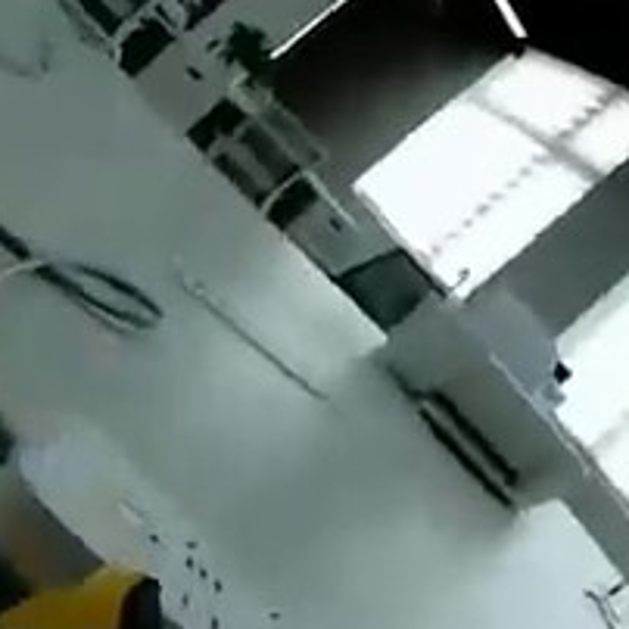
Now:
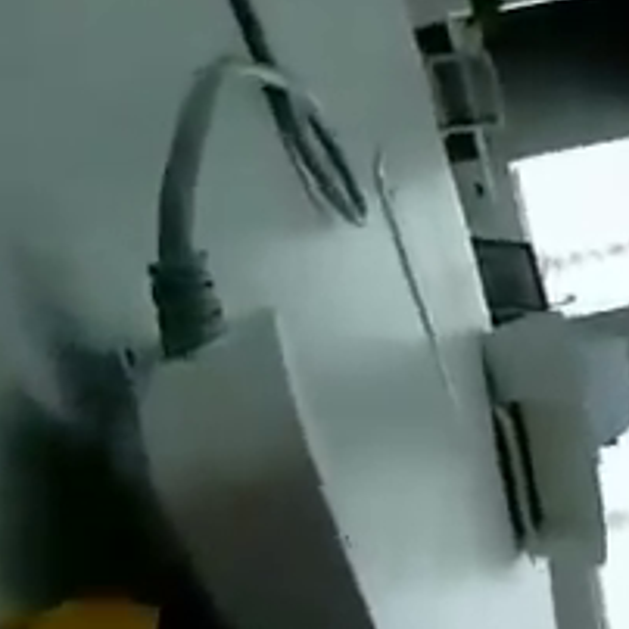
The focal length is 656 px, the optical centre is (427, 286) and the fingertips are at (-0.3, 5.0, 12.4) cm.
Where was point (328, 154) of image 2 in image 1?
[121, 291]
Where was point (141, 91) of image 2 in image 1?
out of view
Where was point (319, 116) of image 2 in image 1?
[97, 268]
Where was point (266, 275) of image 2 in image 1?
[79, 411]
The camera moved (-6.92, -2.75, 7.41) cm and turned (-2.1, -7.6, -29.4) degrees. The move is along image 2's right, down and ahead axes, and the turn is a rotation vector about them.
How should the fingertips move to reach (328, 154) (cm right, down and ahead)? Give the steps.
In image 1: (121, 291)
Lens distortion: too large to triangulate
Depth ≈ 34.0 cm
Right of the camera ≈ -5.3 cm
Down from the camera ≈ -7.0 cm
Offset = (right, down, depth) - fingertips = (-5.3, -7.0, 34.0) - (-0.3, 5.0, 12.4) = (-5.0, -12.0, 21.6) cm
Between the fingers? no
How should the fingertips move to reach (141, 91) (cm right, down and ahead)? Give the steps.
In image 1: out of view, so can't triangulate
Depth ≈ 15.8 cm
Right of the camera ≈ -7.7 cm
Down from the camera ≈ -5.2 cm
Offset = (right, down, depth) - fingertips = (-7.7, -5.2, 15.8) - (-0.3, 5.0, 12.4) = (-7.4, -10.2, 3.4) cm
Between the fingers? no
